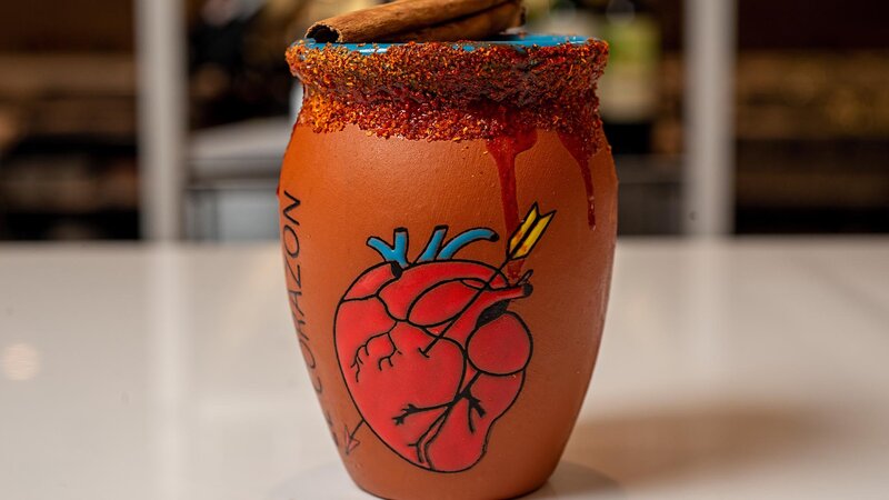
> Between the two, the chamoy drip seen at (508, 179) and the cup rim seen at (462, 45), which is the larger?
cup rim
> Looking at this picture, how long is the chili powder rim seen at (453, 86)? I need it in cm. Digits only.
7.3
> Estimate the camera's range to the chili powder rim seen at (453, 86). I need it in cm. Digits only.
51.2
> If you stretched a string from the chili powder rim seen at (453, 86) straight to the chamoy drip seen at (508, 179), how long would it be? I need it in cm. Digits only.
2.7
